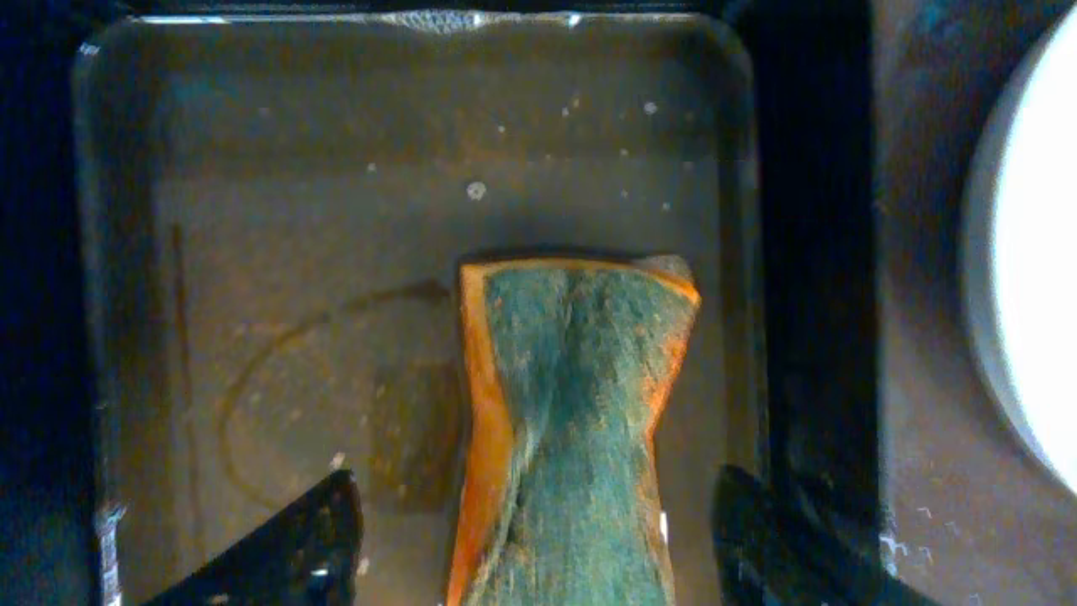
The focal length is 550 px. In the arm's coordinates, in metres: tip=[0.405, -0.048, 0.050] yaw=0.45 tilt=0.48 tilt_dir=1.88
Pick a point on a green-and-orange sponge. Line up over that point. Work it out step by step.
Green-and-orange sponge: pixel (571, 419)
Where the gripper would land: (528, 461)
Gap right in the image ≈ 0.009 m
Gap up in the image ≈ 0.009 m
Image right, in the arm's axes = (cos(yaw), sin(yaw)) = (cos(0.45), sin(0.45)) = (0.900, 0.435)
Image up, in the arm's axes = (-sin(yaw), cos(yaw)) = (-0.435, 0.900)
Move = gap right * image right + gap up * image up = 0.009 * (0.900, 0.435) + 0.009 * (-0.435, 0.900) = (0.004, 0.012) m
Target = tip + move = (0.405, -0.048) + (0.004, 0.012) = (0.409, -0.036) m
Distance to move = sqrt(0.004^2 + 0.012^2) = 0.013 m
Lined up to begin with (within 0.02 m)? 0.013 < 0.02, so yes
